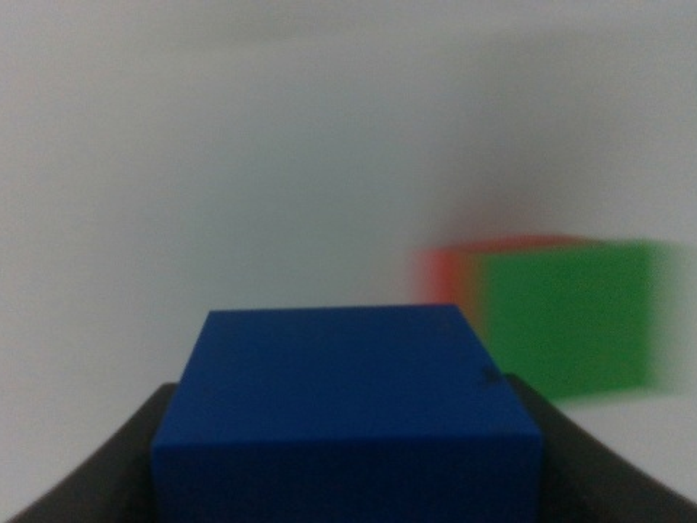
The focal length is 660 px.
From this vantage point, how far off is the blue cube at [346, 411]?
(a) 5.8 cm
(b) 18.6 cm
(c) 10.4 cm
c

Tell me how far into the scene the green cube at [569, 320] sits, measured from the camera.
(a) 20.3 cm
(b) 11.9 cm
a

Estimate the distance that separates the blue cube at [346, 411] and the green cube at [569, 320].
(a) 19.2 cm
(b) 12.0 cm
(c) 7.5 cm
b

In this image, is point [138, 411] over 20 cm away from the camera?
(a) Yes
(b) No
b

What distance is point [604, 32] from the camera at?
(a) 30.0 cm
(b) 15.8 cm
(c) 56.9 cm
a

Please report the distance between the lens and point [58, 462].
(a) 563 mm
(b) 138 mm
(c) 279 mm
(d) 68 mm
c

